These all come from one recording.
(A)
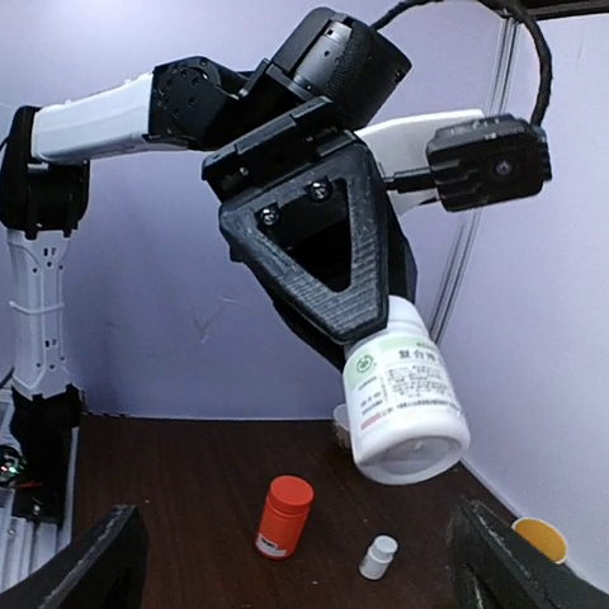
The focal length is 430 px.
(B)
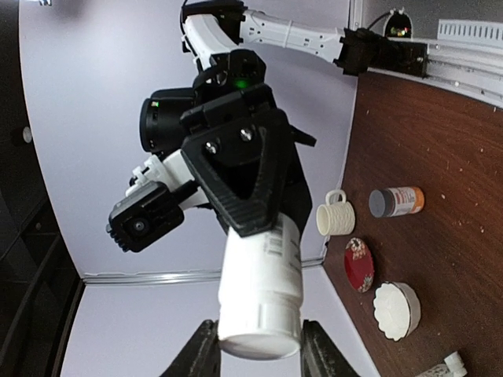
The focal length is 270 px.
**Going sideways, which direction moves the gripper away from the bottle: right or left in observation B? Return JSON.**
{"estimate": "left"}

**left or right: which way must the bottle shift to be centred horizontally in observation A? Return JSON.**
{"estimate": "left"}

